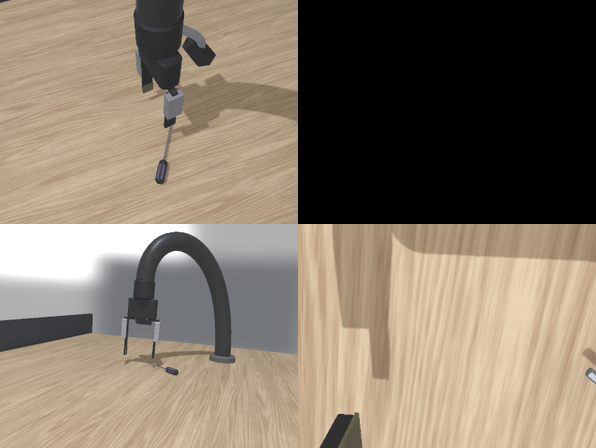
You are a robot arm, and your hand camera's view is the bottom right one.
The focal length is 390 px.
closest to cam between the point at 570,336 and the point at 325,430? The point at 570,336.
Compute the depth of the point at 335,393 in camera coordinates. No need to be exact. 148 millimeters.
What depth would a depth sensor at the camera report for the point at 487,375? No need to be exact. 139 millimeters.
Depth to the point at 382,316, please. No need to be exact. 134 millimeters.
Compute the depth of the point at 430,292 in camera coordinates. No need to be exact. 129 millimeters.
